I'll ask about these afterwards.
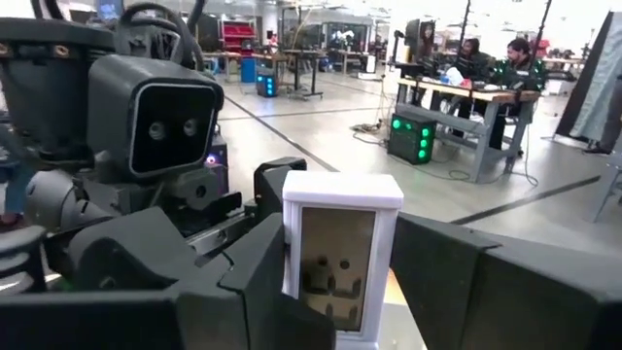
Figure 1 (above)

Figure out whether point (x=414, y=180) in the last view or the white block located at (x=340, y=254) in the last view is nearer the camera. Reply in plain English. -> It looks like the white block located at (x=340, y=254) in the last view is nearer.
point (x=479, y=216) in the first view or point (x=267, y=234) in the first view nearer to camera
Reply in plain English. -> Point (x=267, y=234) in the first view is closer.
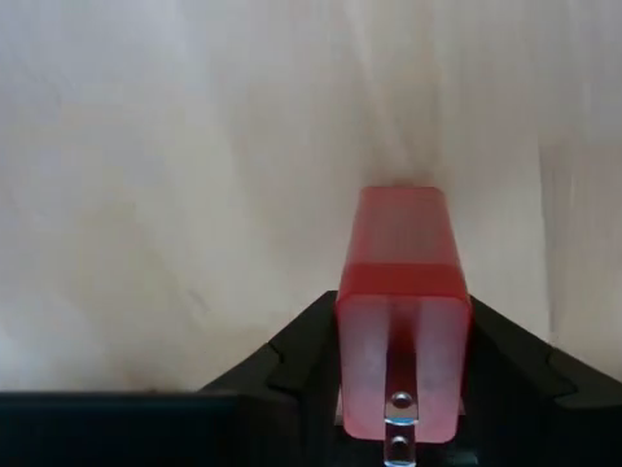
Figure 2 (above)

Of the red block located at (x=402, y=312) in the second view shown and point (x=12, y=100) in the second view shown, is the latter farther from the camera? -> yep
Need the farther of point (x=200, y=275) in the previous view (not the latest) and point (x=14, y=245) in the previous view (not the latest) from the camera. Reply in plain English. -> Point (x=14, y=245) in the previous view (not the latest), I'd say.
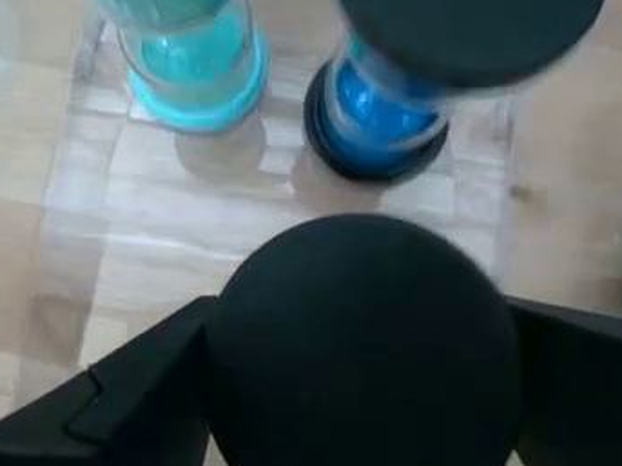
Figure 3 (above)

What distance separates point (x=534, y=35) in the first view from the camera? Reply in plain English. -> Close to 130.9 inches.
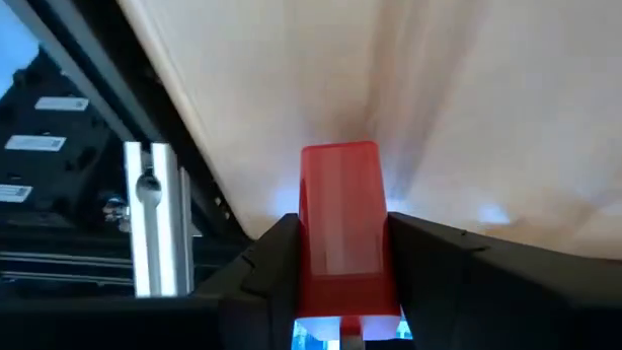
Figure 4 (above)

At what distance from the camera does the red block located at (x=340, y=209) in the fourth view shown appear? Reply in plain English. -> Estimated at 3.7 inches.
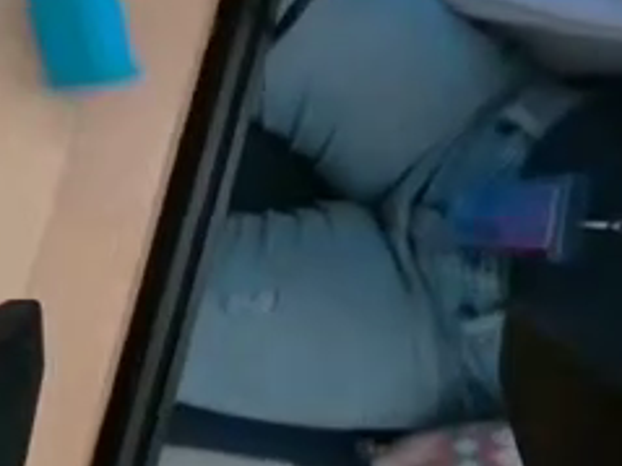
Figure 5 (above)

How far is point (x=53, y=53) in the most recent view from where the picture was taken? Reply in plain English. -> That's 10.6 inches.
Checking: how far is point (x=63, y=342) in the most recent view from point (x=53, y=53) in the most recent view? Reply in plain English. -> They're about 4.0 inches apart.
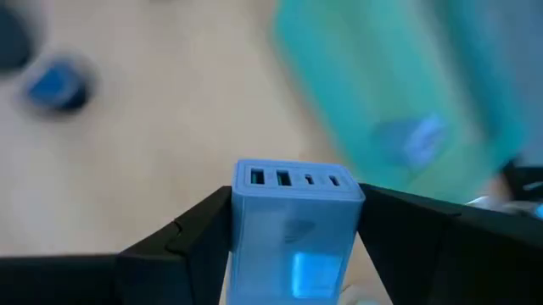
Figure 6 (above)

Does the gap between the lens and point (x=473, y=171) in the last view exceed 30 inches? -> nope
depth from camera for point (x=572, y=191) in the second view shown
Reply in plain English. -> Close to 4.8 inches.
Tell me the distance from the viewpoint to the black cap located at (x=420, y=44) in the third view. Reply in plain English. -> The depth is 3.6 inches.
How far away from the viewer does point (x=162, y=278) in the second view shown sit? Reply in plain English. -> Estimated at 6.6 inches.
